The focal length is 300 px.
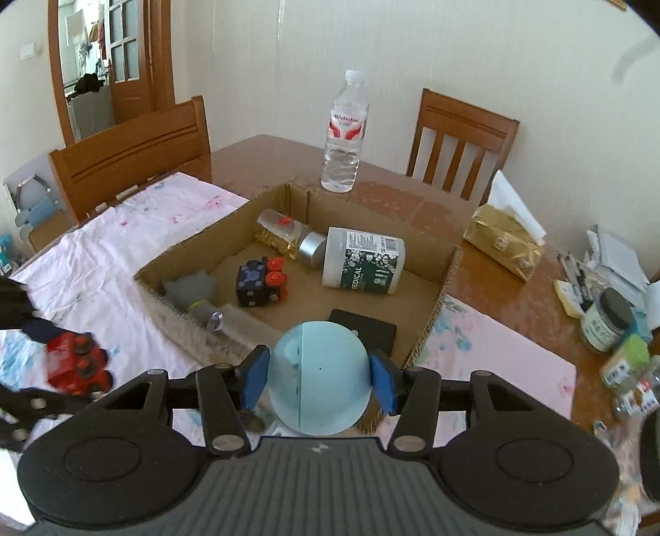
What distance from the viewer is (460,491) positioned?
41mm

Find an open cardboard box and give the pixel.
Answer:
(425, 329)

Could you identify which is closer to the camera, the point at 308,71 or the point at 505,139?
the point at 505,139

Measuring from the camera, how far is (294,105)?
1.342 m

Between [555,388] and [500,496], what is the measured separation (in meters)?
0.363

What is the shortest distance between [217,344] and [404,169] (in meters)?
1.250

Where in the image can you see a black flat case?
[363, 332]

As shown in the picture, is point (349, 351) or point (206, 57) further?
point (206, 57)

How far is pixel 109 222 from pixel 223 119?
1511 millimetres

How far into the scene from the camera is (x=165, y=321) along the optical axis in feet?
0.866

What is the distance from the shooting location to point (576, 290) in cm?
38.8

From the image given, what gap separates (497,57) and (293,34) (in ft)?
2.974

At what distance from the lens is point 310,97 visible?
4.168 feet

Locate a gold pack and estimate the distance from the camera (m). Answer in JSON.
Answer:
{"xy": [503, 241], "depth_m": 0.413}

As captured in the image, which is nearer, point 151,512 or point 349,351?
point 151,512

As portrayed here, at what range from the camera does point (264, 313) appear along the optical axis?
0.320 m

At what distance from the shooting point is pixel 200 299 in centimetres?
28.2

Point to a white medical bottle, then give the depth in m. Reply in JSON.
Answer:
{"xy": [363, 267], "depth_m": 0.321}

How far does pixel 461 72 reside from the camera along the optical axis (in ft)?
2.839

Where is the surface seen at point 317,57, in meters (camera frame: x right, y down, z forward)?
(-0.012, -1.020, 1.119)

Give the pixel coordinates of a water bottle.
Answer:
(345, 132)

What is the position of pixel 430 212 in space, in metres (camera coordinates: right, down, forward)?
(0.200, -0.126, 0.523)

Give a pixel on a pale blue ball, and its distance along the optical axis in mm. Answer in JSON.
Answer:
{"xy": [319, 377], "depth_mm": 120}
